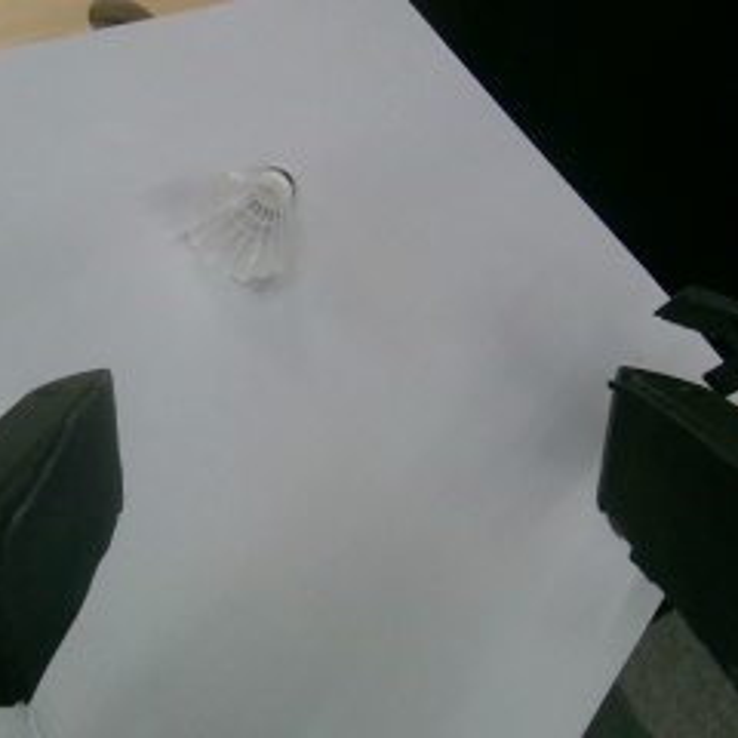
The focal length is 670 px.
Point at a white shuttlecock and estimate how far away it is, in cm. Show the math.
Pixel: (238, 238)
Edge pixels: (224, 265), (291, 177)
Size in the image = √((291 − 224)² + (265 − 177)²) = 111 px
True size ≈ 6.6 cm
Distance from the camera = focal length × true size ÷ size in the image = 670 × 6.6 ÷ 111 = 39.8 cm
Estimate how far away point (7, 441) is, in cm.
7.7
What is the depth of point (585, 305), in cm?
49.5
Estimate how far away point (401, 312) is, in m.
0.421
